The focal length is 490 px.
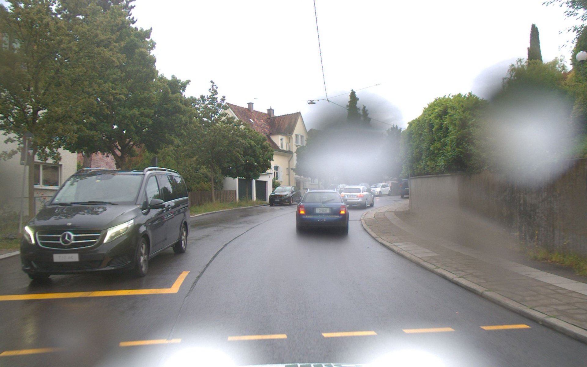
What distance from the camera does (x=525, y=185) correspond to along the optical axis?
10789mm

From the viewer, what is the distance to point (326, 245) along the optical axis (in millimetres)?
13162

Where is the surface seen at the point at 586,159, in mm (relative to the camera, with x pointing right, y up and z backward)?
(5107, 352, -8751)

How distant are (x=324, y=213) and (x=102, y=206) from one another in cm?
794

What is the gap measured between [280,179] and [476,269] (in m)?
48.0

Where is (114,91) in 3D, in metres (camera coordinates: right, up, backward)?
(-7.05, 3.23, -18.90)

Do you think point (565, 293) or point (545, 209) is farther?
point (545, 209)

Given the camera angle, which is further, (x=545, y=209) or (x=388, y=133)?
(x=388, y=133)

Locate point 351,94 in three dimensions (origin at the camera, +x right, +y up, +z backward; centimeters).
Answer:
(749, 1151, -6945)

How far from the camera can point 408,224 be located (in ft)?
60.5

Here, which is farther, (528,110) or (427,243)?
(427,243)

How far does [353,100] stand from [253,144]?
3504cm

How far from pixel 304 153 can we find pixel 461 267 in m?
42.9

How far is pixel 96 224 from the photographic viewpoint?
7.80 meters

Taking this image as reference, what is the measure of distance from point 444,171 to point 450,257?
6230 millimetres

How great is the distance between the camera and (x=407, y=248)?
1201cm

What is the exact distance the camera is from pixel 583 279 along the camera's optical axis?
7.68 meters

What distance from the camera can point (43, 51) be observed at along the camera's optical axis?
13230 mm

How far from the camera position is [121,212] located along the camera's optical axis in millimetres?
8257

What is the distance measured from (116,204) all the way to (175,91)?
1415 centimetres

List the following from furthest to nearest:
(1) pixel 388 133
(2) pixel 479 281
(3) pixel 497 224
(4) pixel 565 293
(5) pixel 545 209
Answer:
(1) pixel 388 133
(3) pixel 497 224
(5) pixel 545 209
(2) pixel 479 281
(4) pixel 565 293

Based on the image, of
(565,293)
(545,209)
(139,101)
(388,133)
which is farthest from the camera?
(388,133)

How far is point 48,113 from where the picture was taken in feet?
52.1
